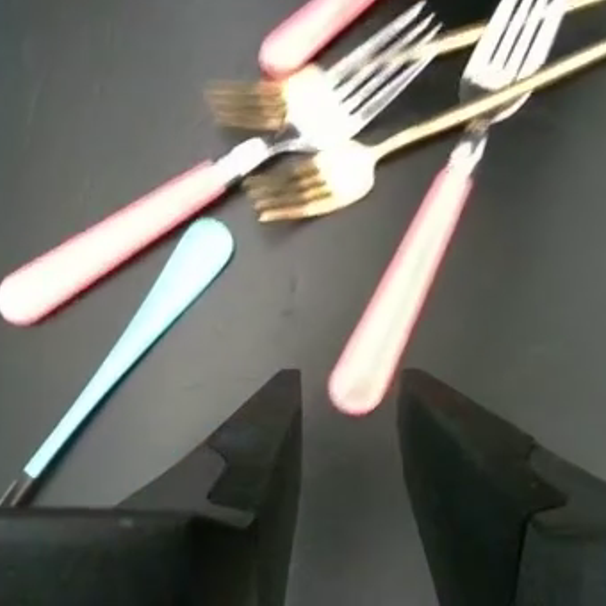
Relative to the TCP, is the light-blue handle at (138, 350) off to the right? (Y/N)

N.

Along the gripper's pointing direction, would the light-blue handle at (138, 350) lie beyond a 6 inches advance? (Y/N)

N.

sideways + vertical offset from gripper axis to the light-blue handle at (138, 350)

2.6 inches left, then 1.4 inches down.

